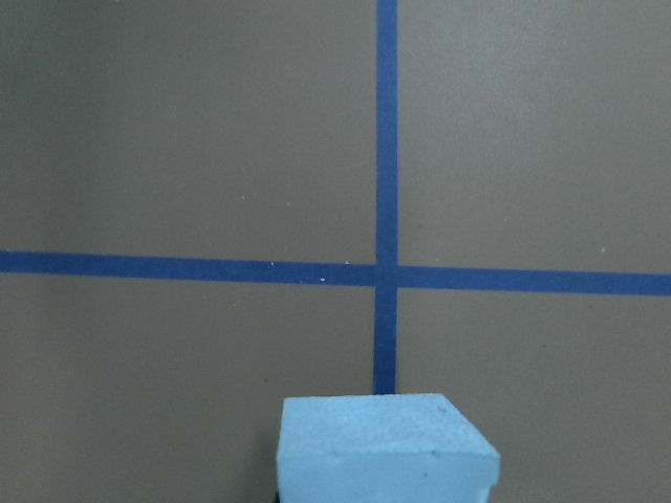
<question>So is the spot at pixel [186, 277] further from the camera than 7 in, would you say? Return a boolean.</question>
<answer>True</answer>
<question>camera to the spot at pixel [68, 184] distance pls
Give it in inches. Digits only.</question>
<answer>9</answer>
<question>Looking at this photo, what's the depth of the spot at pixel [501, 320], in inches? Digits only.</question>
<answer>9</answer>
<question>does the spot at pixel [559, 421] sit further than 4 in away from the lens
Return a boolean.</question>
<answer>True</answer>
